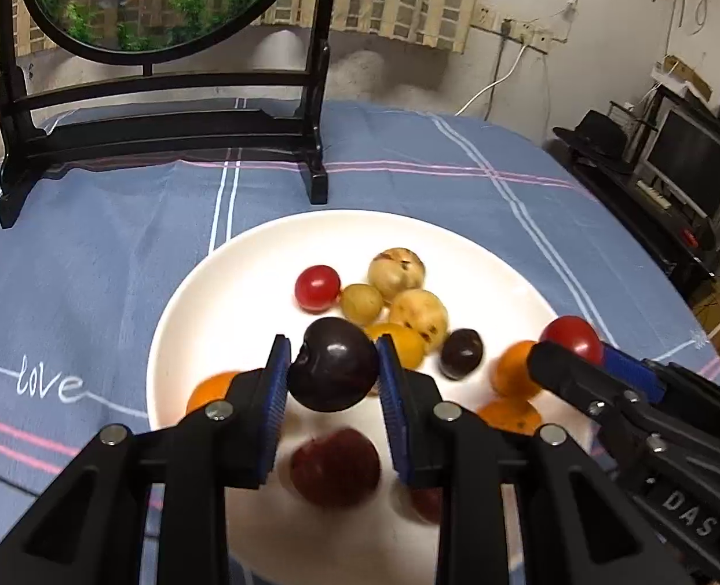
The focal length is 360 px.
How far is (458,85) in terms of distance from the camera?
93.9 centimetres

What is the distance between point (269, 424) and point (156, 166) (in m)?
0.35

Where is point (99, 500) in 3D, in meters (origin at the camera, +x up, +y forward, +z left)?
(-0.042, 0.046, 0.048)

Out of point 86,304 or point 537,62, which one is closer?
point 86,304

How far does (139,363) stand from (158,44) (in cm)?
27.9

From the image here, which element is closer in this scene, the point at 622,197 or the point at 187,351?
the point at 187,351

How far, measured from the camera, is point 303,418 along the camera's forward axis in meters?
0.18

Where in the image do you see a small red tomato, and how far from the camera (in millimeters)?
(317, 286), 216 millimeters

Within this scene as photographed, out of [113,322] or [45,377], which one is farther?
[113,322]

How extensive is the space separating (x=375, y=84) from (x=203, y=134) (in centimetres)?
76.8

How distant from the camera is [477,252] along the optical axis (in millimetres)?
263

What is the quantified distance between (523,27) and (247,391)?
1261 mm

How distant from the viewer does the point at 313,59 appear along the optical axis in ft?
0.94

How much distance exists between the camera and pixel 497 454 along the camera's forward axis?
73 mm

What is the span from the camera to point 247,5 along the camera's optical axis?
22.9 centimetres

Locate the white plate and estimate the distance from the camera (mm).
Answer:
(193, 314), 184 mm

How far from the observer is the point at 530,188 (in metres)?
0.41

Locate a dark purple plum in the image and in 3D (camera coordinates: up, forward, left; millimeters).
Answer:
(333,365), at (-22, 105, 8)

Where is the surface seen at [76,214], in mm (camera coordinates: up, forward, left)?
(64, 244, 259)

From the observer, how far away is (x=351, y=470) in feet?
0.43

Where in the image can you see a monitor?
(691, 169)

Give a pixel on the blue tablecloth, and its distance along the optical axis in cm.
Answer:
[42, 256], 20.5 cm
